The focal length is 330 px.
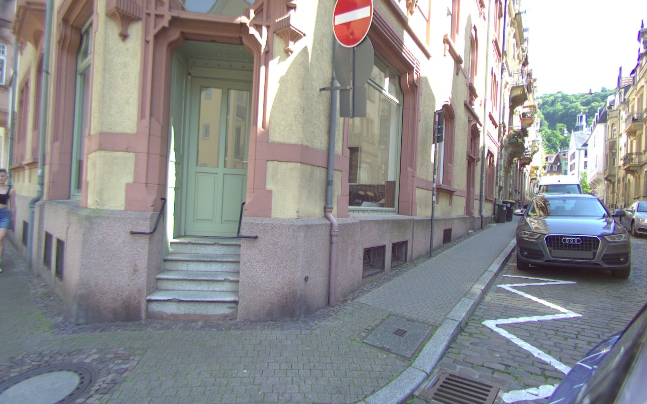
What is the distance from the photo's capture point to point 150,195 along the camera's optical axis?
3711 millimetres

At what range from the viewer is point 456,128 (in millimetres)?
9945

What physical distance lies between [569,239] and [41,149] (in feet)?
31.9

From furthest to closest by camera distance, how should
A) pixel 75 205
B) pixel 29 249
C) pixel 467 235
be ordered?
pixel 467 235, pixel 29 249, pixel 75 205

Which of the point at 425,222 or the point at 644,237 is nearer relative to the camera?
the point at 425,222

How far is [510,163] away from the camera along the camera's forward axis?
22.4 m

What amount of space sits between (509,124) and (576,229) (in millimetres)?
17616

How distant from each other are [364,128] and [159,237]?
21.3ft

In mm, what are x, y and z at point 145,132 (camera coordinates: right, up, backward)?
(-1921, 696, -3702)

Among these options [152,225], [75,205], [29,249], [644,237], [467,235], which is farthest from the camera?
[644,237]

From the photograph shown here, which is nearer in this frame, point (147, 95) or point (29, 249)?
point (147, 95)

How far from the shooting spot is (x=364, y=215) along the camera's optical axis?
527 centimetres

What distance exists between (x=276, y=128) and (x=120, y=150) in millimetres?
1728

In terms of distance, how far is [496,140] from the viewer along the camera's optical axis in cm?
1638

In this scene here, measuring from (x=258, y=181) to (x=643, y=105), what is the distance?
42.1m

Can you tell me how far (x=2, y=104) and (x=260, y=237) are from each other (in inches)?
606

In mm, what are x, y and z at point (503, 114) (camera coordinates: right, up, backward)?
(9837, 4303, -17880)

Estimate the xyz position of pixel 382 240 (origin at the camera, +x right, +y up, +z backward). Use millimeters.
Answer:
(1060, -688, -5589)

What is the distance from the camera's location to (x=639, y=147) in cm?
3137

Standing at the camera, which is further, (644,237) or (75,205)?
(644,237)

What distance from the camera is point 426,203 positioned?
7771mm

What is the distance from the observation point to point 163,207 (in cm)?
399

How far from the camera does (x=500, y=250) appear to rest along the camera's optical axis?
8507 mm
